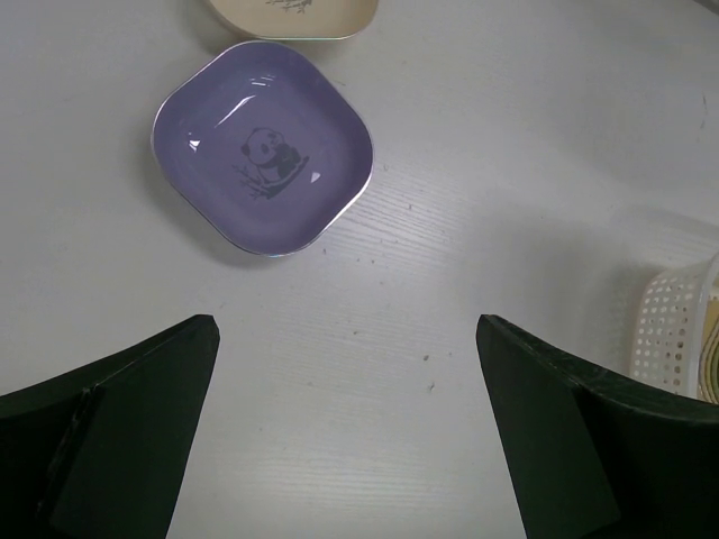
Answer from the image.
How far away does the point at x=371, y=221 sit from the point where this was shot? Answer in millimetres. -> 379 millimetres
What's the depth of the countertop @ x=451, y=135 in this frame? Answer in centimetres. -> 40.8 centimetres
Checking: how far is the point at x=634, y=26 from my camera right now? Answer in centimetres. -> 49.1 centimetres
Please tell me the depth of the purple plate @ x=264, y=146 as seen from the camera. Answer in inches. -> 13.9 inches
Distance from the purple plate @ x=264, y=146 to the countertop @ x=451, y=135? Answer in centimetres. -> 17.3 centimetres
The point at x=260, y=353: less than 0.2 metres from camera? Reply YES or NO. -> NO
